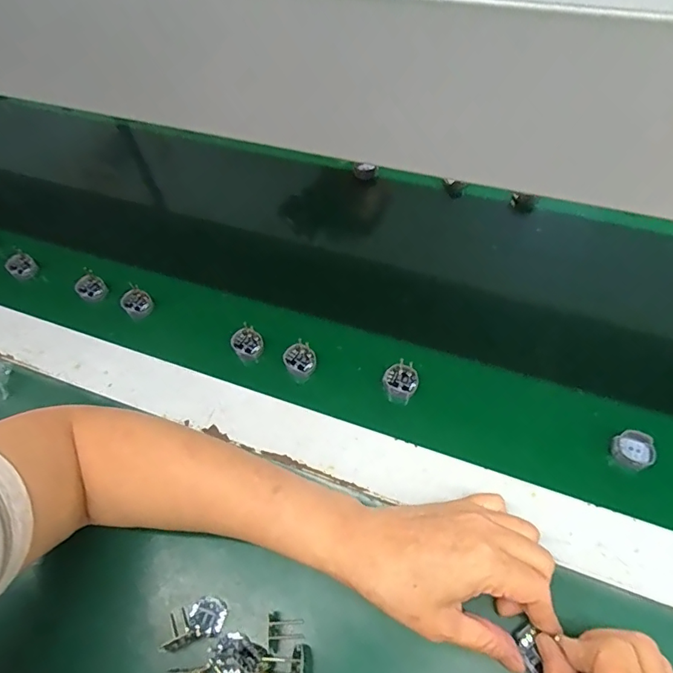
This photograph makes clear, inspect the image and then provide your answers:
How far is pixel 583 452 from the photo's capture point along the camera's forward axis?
38.3cm

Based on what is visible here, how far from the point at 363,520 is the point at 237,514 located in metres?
0.080

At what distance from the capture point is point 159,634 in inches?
12.53

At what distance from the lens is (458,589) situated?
0.885 feet

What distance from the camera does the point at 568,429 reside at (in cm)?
38.9

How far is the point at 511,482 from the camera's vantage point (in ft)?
1.162

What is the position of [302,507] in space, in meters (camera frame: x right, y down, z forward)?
(-0.021, 0.108, 0.301)

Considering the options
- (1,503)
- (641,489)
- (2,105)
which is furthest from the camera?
(2,105)

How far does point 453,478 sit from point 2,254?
21.96 inches

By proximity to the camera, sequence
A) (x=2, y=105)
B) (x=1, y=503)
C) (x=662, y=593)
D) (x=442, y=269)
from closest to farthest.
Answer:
1. (x=1, y=503)
2. (x=662, y=593)
3. (x=2, y=105)
4. (x=442, y=269)

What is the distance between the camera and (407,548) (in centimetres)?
28.2

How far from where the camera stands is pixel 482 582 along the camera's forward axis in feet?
0.877

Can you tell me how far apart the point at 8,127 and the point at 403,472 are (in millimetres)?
888

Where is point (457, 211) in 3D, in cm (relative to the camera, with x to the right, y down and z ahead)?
(28.2, -29.2, 110.9)

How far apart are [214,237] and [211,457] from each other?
2.483ft

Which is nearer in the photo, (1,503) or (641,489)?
(1,503)

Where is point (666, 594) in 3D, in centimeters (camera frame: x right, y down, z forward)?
(21.2, 16.6, 30.7)

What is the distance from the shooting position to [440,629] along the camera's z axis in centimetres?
27.7

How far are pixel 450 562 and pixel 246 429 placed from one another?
0.194 meters

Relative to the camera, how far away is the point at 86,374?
1.412 ft

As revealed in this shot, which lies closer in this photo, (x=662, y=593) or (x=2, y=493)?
(x=2, y=493)

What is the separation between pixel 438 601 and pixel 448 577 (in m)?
0.015

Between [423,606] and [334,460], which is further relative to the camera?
[334,460]
